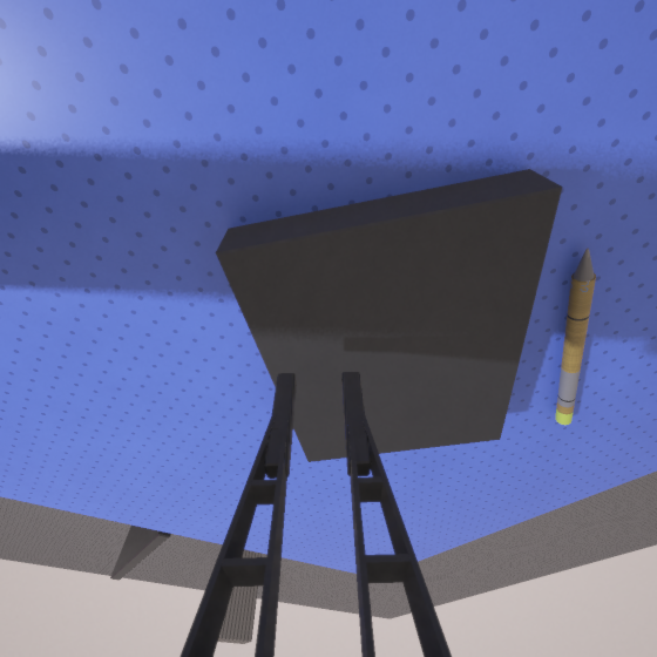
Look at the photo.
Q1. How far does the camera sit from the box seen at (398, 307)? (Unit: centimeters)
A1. 14.1cm

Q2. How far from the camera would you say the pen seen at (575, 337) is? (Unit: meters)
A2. 0.175m

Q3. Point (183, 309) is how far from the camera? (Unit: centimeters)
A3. 16.9cm

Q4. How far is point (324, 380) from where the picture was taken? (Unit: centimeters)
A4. 16.9cm

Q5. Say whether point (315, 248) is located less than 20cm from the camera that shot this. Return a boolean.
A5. True

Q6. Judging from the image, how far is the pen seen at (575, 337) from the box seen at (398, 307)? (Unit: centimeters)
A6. 10.6cm

